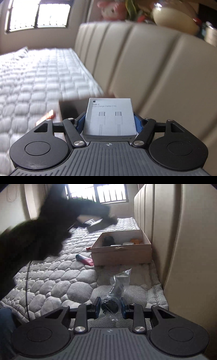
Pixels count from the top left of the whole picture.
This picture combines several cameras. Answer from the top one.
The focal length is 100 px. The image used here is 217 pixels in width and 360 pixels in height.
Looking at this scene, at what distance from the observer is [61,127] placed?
0.082 m

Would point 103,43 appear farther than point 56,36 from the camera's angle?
No

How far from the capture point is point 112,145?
0.059 metres

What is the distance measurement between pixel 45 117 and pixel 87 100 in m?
0.155

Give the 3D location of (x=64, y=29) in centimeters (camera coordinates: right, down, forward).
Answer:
(-83.9, -114.1, 155.1)

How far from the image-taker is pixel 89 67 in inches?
25.20

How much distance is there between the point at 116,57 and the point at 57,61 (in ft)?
1.745

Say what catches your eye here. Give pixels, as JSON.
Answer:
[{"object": "white cable box", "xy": [110, 118]}]

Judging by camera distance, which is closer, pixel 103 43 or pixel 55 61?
pixel 103 43

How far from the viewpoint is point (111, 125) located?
11.2cm

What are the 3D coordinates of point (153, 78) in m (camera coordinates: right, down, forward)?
(0.121, -0.029, 0.250)

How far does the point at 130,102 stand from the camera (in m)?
0.140

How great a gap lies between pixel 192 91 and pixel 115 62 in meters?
0.305

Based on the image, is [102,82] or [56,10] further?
[56,10]

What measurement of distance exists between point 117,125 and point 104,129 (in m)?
0.015

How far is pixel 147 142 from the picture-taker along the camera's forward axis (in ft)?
0.198

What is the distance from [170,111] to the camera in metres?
0.203

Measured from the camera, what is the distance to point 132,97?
321 mm
